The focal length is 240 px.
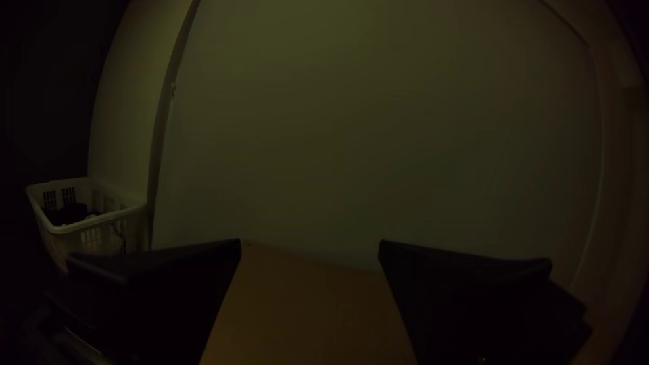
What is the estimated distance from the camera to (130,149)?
0.697m

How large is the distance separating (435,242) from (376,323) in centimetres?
31.5

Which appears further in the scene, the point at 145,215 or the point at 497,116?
the point at 145,215

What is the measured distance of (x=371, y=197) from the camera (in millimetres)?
574

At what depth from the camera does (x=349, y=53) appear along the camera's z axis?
545mm

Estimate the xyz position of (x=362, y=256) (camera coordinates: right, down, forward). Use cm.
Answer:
(13.8, 19.0, 59.1)

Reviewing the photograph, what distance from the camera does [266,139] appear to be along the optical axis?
1.982 feet

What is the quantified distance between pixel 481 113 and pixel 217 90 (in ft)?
2.495

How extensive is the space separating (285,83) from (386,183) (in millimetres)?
371

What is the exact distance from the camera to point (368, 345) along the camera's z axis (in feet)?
0.963

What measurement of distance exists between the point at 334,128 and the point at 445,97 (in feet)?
1.028

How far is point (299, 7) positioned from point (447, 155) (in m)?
0.596

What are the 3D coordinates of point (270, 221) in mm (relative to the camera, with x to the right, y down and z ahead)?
(-105, 98, 622)

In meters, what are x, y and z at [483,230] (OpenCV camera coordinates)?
(0.501, 0.130, 0.529)

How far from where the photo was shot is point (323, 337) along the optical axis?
304mm

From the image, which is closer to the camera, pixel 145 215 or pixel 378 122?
pixel 378 122

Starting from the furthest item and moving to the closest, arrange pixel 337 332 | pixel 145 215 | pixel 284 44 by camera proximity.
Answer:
pixel 145 215
pixel 284 44
pixel 337 332

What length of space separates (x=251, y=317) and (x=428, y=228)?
0.479 metres

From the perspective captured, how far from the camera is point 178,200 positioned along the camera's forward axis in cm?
66.8

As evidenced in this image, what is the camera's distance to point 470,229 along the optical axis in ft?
1.758

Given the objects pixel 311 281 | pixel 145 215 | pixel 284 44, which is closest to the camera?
pixel 311 281

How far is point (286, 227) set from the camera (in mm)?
616
